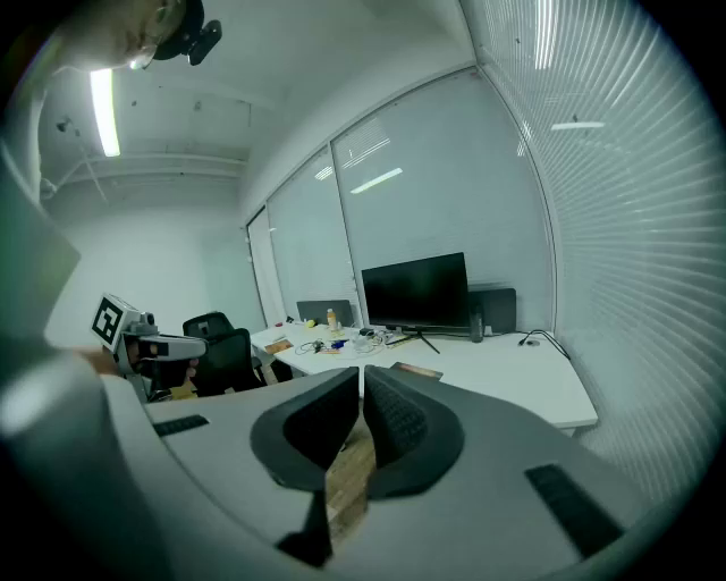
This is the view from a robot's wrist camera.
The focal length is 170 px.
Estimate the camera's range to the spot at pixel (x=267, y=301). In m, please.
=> 2.492 m
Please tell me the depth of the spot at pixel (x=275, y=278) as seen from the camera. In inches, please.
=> 85.1 in
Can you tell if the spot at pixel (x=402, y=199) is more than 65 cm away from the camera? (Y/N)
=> Y
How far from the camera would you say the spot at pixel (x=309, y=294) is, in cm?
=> 170.9 cm
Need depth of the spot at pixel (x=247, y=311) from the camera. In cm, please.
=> 258.0 cm
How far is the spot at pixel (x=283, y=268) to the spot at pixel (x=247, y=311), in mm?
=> 1331 mm
